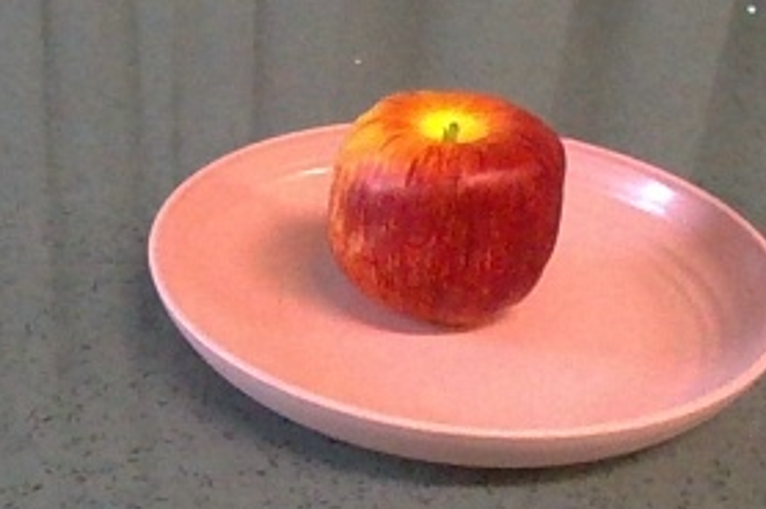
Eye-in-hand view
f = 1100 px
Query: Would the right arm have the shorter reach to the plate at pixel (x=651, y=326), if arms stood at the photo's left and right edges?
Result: Yes
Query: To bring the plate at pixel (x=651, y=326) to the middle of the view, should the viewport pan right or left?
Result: Right
